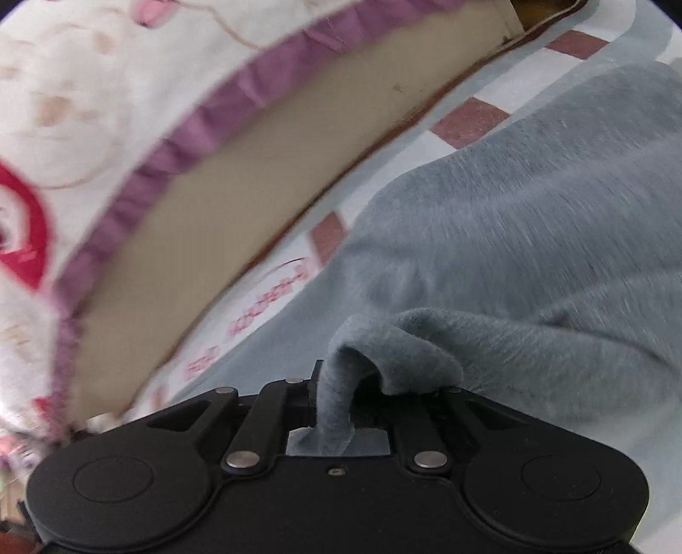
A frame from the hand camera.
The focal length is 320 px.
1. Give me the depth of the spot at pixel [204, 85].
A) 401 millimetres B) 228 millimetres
B
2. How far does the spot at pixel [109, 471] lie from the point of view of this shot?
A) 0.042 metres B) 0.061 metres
A
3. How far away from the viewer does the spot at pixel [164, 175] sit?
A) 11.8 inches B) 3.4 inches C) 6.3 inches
A
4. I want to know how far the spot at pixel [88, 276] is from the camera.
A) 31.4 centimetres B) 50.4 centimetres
A
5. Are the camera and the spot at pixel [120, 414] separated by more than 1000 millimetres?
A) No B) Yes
A
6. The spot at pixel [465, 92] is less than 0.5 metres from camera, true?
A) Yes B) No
A
